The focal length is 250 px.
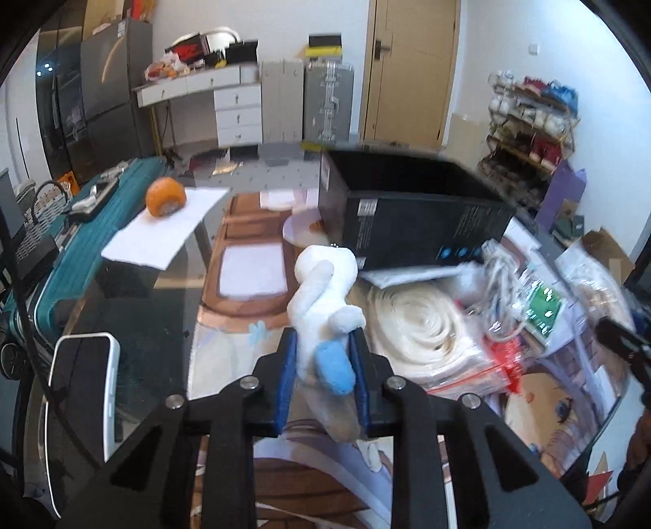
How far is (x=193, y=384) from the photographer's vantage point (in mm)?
131

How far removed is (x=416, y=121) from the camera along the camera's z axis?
2.071m

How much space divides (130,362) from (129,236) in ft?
0.593

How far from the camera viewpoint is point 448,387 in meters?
0.115

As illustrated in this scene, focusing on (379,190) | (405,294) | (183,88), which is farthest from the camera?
(183,88)

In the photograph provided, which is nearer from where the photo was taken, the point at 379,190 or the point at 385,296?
the point at 385,296

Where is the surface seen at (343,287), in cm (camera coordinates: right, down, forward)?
(1.0, 0.9, 13.4)

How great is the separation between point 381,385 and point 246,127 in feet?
6.342

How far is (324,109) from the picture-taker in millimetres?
1520

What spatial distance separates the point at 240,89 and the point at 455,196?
175.7 centimetres

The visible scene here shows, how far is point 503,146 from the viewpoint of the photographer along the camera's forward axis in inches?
47.64

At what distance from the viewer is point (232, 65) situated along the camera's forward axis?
120.6cm

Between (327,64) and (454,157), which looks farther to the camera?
(327,64)

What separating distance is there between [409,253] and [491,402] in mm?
135

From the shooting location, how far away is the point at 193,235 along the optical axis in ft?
0.804

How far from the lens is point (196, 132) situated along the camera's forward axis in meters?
1.842

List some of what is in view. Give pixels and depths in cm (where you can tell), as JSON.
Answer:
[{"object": "bag", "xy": [423, 326], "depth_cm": 14.7}, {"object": "open black box", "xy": [411, 216], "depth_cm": 17.0}, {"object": "phone", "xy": [81, 387]}, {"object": "orange plush", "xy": [165, 197], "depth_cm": 25.4}, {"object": "white plush toy", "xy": [322, 285], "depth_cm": 12.7}]

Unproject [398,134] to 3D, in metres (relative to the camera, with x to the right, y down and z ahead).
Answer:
(0.749, -1.373, 2.170)
